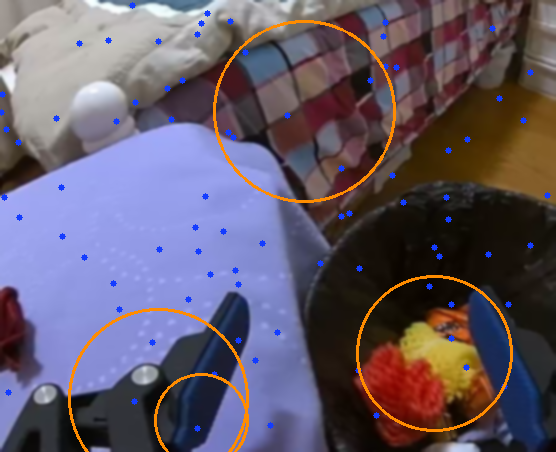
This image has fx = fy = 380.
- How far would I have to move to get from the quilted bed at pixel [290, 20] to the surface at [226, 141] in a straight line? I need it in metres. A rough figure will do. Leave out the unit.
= 0.27
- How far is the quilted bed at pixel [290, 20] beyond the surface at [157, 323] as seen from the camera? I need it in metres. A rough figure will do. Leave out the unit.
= 0.30
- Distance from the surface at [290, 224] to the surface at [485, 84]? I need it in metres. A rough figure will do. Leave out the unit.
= 1.55
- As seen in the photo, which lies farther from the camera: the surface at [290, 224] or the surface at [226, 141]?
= surface at [226, 141]
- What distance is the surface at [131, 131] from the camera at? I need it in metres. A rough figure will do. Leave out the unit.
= 0.33
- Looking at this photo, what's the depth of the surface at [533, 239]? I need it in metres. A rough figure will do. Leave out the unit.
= 0.28
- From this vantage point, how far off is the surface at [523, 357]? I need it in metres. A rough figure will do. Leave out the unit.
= 0.07
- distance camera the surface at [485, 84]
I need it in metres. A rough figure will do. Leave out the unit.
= 1.38
